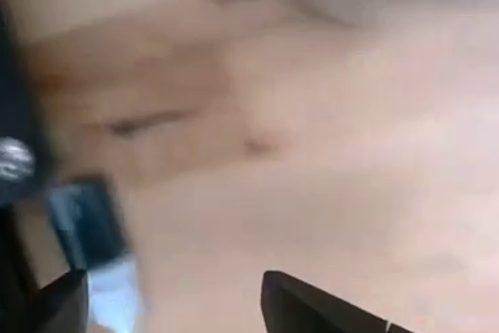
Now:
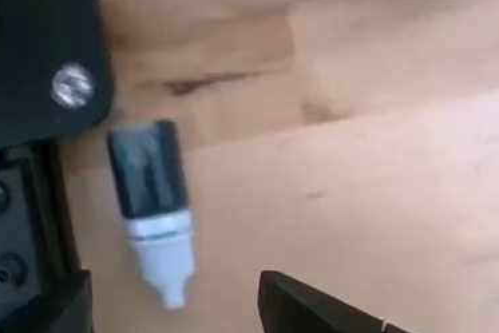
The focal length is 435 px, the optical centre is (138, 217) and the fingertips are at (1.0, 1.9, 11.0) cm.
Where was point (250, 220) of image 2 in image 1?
[195, 255]
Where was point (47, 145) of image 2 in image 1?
out of view
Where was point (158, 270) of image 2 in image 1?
[109, 313]
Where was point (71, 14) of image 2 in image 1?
out of view
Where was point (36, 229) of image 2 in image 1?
out of view
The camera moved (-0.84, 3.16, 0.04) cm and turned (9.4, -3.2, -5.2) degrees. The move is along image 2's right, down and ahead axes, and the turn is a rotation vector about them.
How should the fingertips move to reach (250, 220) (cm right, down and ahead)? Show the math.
In image 1: (195, 255)
Lens distortion: small
Without the rotation = (195, 255) rotated by (-9.4, 3.2, 5.2) degrees = (215, 336)
Shift in y = 336 - 220 = 116 px
Pixels from centre = 336 - 217 = 119 px
Depth = (focal length · move down - pixels from centre · move ahead) / shift = (435 · 3.16 - 119 · 0.04) / 116 = (1374.6 - 4.76) / 116 = 1369.84 / 116 = 11.8 cm
Right of the camera = (x - centre x) · depth / focal length = (250 - 138) · 11.8 / 435 = 3.0 cm
Down from the camera = (y - centre y) · depth / focal length = (220 - 217) · 11.8 / 435 = 0.1 cm
From the fingertips = (right, down, depth) - fingertips = (3.0, 0.1, 11.8) - (1.0, 1.9, 11.0) = (2.0, -1.8, 0.8) cm
Between the fingers? maybe
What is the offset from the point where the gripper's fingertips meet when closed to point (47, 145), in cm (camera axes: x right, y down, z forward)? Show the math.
In image 1: out of view, so can't triangulate
Estimated depth ≈ 12.2 cm
Right of the camera = (x - centre x) · depth / focal length = (47 - 138) · 12.2 / 435 = -2.6 cm
Down from the camera = (y - centre y) · depth / focal length = (145 - 217) · 12.2 / 435 = -2.0 cm
From the fingertips = (right, down, depth) - fingertips = (-2.6, -2.0, 12.2) - (1.0, 1.9, 11.0) = (-3.6, -3.9, 1.2) cm
Between the fingers? no
